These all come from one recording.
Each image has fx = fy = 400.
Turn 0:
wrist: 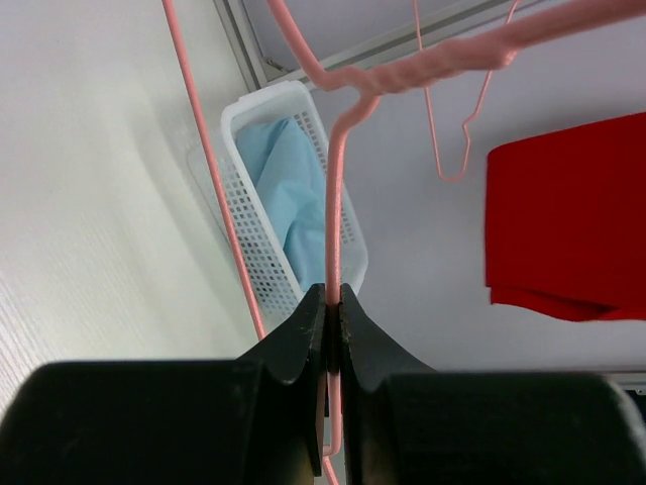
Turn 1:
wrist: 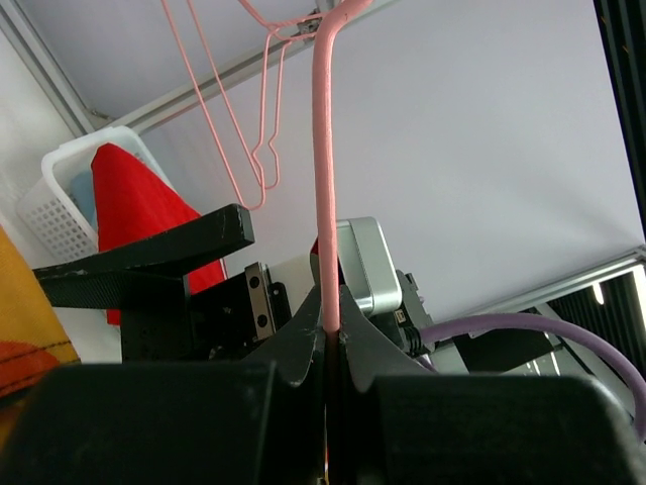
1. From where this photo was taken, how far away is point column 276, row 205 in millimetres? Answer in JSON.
{"answer_mm": 805}
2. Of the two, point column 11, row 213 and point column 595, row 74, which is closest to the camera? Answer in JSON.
{"answer": "point column 11, row 213"}
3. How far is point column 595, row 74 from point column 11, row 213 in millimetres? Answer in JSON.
{"answer_mm": 961}
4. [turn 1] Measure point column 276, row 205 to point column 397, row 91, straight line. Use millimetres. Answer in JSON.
{"answer_mm": 319}
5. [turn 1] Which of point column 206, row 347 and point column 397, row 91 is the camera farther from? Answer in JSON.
{"answer": "point column 397, row 91"}
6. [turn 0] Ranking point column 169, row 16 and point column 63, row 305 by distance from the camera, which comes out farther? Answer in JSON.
{"answer": "point column 169, row 16"}
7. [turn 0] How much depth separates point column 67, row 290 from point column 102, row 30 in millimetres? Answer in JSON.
{"answer_mm": 80}
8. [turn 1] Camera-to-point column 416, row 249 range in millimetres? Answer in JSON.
{"answer_mm": 851}
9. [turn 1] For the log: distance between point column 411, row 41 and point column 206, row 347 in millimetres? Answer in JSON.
{"answer_mm": 655}
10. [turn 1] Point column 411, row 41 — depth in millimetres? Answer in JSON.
{"answer_mm": 680}
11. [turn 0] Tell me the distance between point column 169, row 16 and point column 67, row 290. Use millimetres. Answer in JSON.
{"answer_mm": 384}
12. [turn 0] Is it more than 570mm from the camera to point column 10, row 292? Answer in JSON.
{"answer": false}
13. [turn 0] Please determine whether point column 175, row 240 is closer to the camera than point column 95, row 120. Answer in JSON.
{"answer": false}
